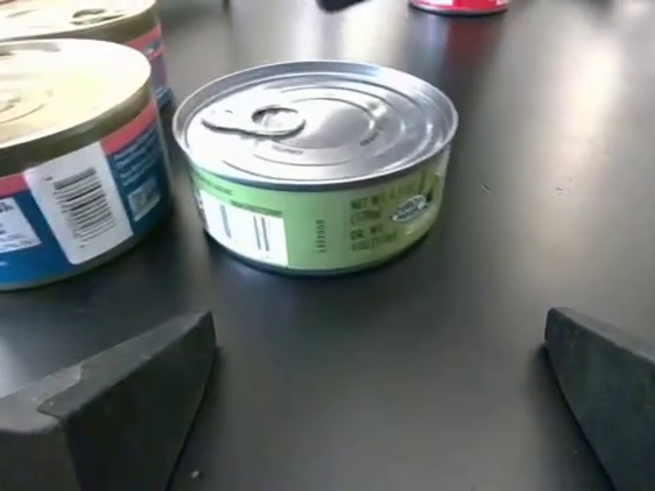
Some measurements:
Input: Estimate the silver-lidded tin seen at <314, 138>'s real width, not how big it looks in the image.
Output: 2.7 inches
